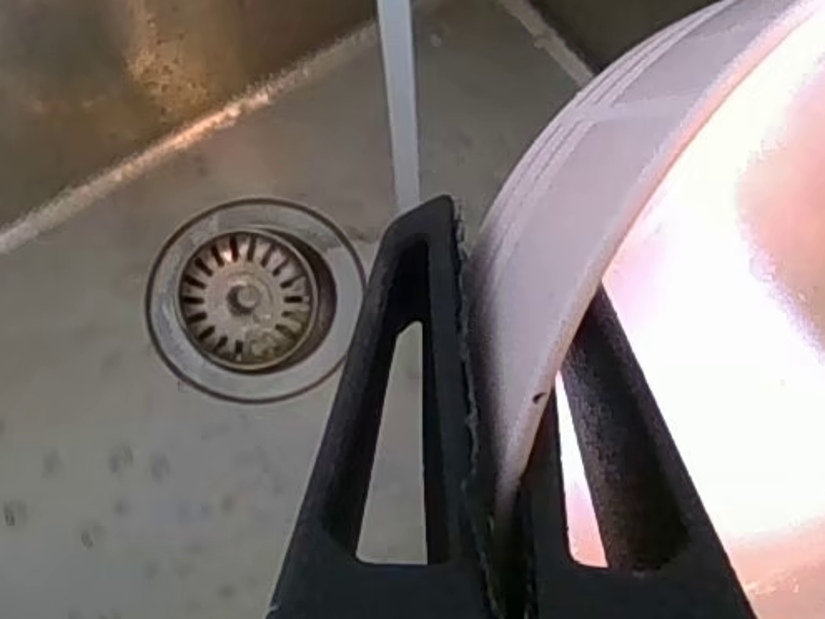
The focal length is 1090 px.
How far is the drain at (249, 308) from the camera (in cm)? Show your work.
True size ≈ 11.3 cm
Endpoints: (230, 399), (273, 200)
Apparent size = √((273 - 230)² + (399 - 200)²) = 204 px
Depth = focal length · true size / apparent size = 1090 · 11.3 / 204 = 60.4 cm
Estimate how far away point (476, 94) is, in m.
0.62
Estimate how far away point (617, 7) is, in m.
0.56
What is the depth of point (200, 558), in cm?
52.1
